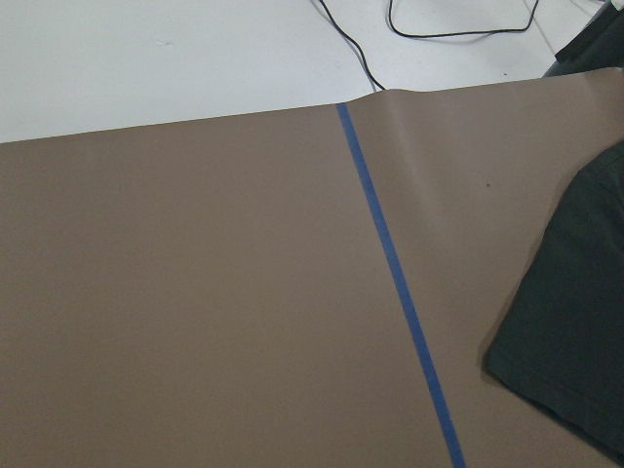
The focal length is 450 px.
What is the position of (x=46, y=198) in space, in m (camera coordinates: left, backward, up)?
(0.215, -0.366, 0.031)

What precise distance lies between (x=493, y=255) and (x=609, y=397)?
14.8 cm

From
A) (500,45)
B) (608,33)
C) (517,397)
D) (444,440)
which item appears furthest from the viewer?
(500,45)

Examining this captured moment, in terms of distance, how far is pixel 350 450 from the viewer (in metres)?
0.329

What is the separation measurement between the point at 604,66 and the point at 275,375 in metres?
0.536

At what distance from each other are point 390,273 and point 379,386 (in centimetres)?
9.4

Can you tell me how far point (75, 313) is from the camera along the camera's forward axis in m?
0.336

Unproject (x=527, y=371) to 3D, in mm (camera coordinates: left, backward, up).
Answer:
(-177, -372, -111)

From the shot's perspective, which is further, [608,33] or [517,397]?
[608,33]

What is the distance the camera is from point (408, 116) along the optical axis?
1.494 ft

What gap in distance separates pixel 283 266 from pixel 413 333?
120 mm

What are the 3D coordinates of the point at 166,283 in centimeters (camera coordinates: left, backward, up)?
(11.4, -35.5, -3.6)

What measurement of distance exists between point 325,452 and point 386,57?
1.684ft

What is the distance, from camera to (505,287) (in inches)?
15.78

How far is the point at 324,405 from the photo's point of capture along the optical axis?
1.109ft

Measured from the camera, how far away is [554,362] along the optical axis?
1.245 ft

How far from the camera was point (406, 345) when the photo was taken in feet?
1.200

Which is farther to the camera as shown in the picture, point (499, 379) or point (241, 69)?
point (241, 69)

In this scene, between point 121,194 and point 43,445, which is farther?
point 121,194

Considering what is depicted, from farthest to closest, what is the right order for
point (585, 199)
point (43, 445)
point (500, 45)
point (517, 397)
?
point (500, 45) > point (585, 199) > point (517, 397) > point (43, 445)

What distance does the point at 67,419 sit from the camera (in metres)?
0.308

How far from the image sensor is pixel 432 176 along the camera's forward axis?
1.422 ft

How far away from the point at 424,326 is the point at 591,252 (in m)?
0.187
